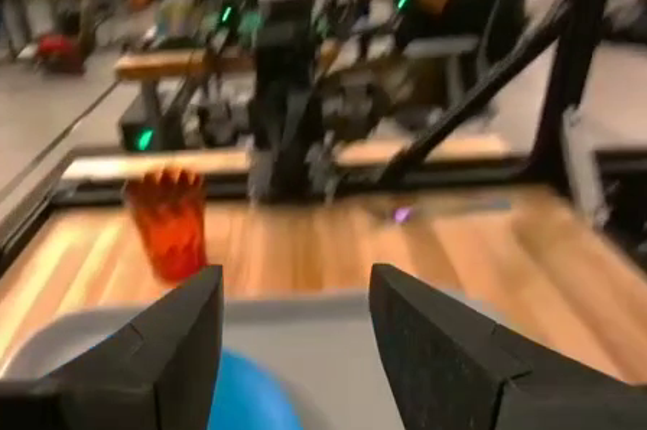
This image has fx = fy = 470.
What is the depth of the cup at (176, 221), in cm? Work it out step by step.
Real size ≈ 7.4 cm
Endpoints: (140, 236), (202, 211)
Size in pixels = √((202 - 140)² + (236 - 211)²) = 67 px
Distance = focal length · real size / size in pixels = 470 · 7.4 / 67 = 51.9 cm
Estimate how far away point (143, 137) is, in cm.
227.9
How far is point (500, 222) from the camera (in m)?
0.596
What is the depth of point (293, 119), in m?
0.461
